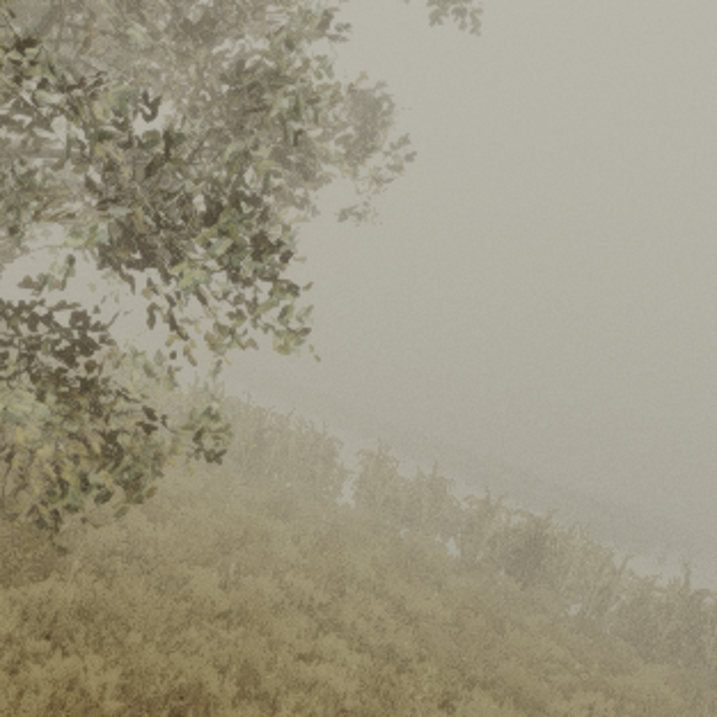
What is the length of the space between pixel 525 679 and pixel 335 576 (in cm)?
333

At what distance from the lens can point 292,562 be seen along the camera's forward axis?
11.1 m

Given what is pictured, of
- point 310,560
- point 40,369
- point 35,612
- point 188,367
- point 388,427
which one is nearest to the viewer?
point 35,612

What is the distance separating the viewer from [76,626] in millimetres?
6544

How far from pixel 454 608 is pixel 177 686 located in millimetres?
6393

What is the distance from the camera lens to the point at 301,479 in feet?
61.6

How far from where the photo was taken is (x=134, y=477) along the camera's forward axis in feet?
22.3

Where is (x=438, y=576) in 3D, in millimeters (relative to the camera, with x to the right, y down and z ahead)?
(1398, 4075, 14611)

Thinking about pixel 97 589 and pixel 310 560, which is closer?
pixel 97 589

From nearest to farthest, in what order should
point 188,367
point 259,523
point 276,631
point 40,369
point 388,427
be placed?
point 40,369, point 276,631, point 259,523, point 388,427, point 188,367

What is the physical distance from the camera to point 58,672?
5.03m

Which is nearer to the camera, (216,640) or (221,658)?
(221,658)

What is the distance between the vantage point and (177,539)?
9.35 m

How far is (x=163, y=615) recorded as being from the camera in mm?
6772

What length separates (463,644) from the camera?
9841 mm

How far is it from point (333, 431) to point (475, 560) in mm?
33629

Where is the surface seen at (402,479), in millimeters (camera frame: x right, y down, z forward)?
(929, 2926, 18644)

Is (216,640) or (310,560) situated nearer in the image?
(216,640)

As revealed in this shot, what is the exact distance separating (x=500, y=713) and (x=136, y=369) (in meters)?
4.86

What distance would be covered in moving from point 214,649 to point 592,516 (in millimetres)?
34797

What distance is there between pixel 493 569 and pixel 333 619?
7.66 metres
